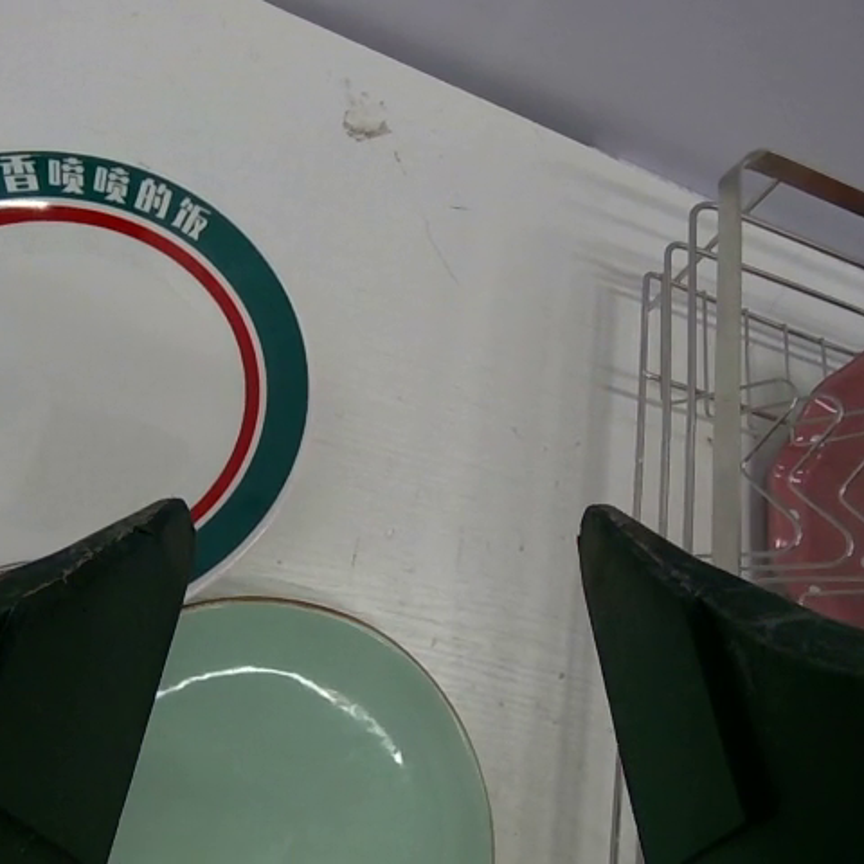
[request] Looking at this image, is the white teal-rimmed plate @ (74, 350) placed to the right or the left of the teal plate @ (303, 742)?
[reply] left
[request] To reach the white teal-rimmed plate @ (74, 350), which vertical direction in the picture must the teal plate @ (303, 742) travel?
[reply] up
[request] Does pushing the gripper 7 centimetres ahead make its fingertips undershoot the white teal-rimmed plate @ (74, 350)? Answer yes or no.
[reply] yes
